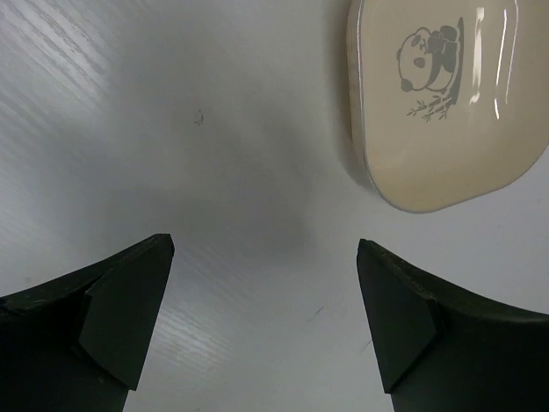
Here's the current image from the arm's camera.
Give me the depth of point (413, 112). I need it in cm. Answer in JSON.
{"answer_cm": 21}

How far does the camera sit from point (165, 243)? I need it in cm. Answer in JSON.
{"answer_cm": 15}

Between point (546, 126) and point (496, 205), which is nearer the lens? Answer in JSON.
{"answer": "point (546, 126)"}

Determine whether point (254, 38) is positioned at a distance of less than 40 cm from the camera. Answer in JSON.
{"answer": true}

